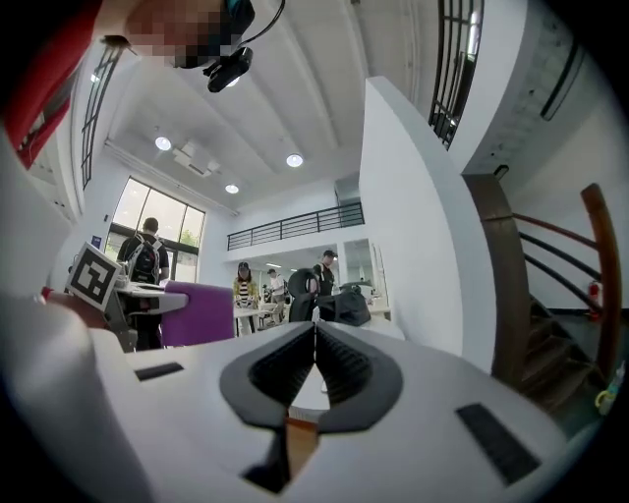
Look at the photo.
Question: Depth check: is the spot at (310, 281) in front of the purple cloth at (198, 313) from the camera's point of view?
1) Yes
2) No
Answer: 2

